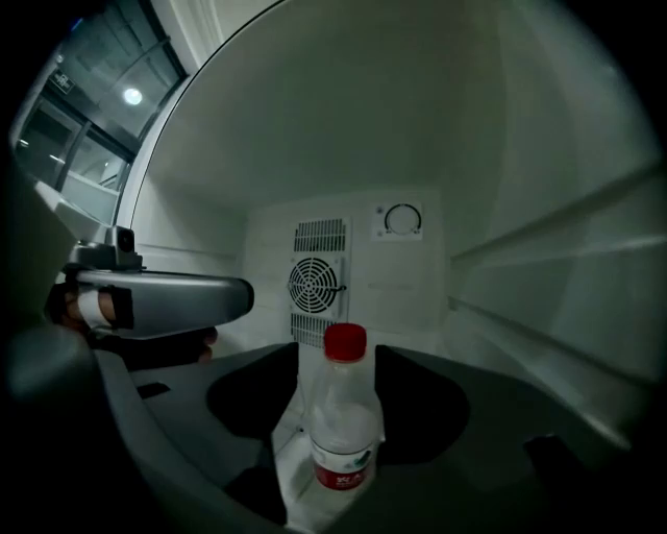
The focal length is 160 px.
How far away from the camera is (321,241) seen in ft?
0.767

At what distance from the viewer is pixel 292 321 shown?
9.76 inches

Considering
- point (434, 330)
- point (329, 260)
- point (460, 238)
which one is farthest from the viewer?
point (329, 260)

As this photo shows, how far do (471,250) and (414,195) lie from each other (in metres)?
0.108

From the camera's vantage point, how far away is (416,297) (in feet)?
0.570

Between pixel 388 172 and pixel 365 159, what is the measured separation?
3.3 centimetres

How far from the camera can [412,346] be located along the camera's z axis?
0.552 feet

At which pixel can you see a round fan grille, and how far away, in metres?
(316, 282), 0.224 metres

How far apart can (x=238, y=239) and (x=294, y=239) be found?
137mm

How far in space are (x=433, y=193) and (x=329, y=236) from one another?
0.151m

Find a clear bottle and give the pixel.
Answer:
(342, 427)

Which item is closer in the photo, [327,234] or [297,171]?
[297,171]

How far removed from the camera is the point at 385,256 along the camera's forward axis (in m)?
0.194

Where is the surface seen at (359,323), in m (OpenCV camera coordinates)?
(0.030, 0.074, 0.201)

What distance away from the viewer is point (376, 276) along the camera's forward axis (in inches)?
7.75

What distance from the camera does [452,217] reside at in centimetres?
13.5

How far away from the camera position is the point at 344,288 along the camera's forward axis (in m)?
0.213

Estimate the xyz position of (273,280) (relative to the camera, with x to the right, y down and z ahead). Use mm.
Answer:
(-112, 21, 268)

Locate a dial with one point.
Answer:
(402,219)

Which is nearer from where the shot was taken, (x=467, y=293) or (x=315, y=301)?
(x=467, y=293)
